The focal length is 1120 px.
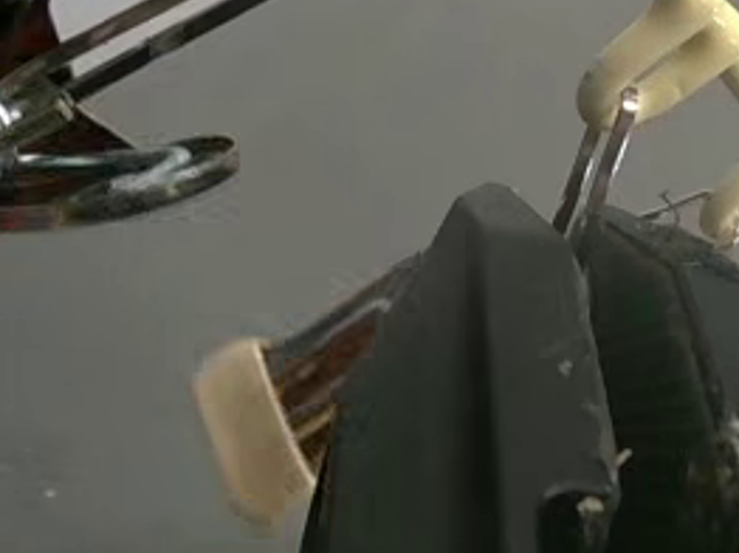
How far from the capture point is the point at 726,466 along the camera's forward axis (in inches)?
2.66

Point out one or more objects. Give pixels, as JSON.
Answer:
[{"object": "clip", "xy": [585, 179]}]

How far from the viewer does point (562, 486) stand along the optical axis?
0.211ft

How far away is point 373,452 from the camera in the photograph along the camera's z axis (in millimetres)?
71

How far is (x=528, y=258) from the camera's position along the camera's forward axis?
0.255ft

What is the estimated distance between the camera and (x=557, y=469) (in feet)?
0.213
